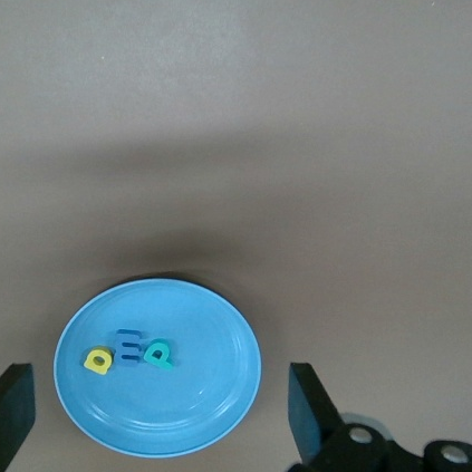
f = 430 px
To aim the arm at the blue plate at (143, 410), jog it 1 inch left and 7 inches down.
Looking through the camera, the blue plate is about 17 inches away.
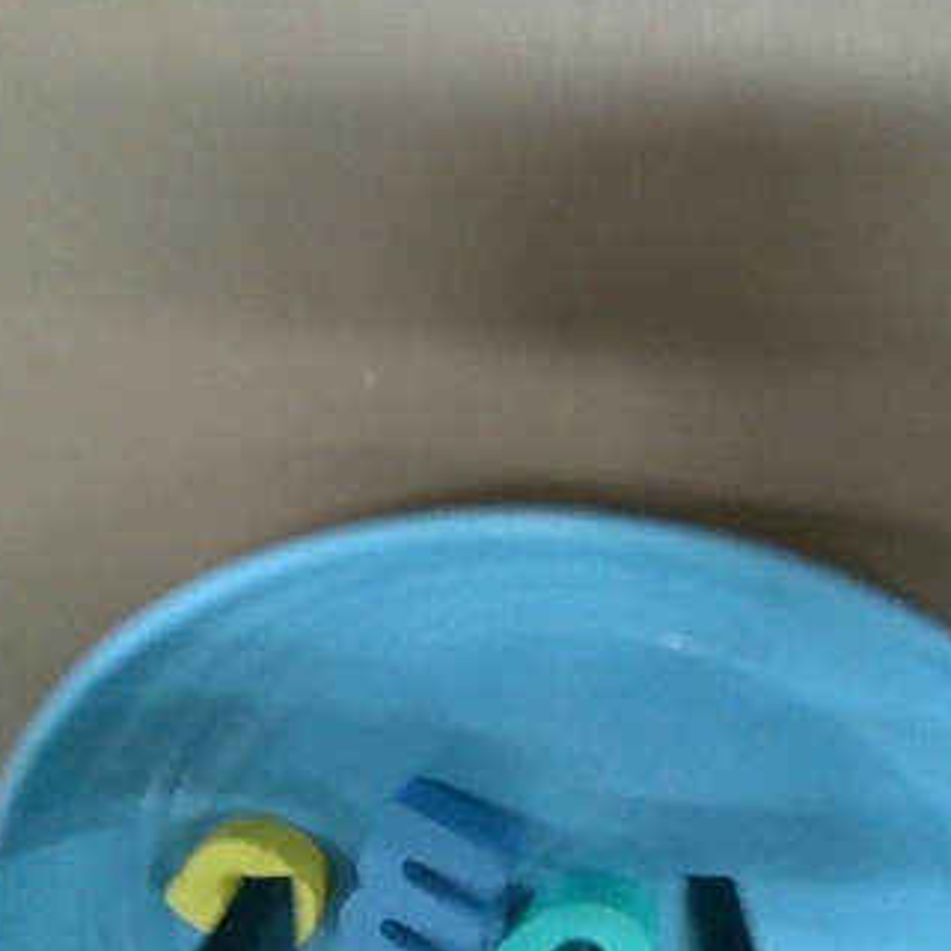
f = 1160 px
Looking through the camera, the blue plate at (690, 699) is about 7 inches away.
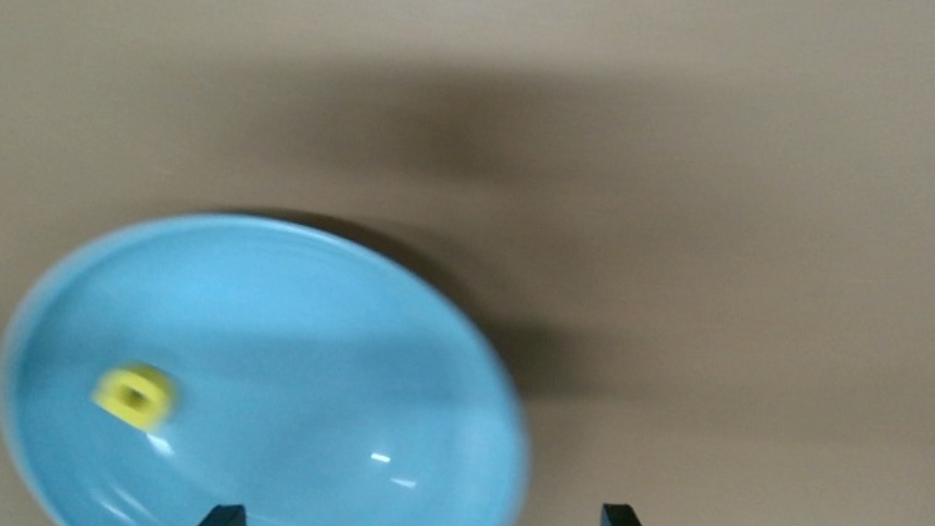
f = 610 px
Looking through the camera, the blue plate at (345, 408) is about 10 inches away.
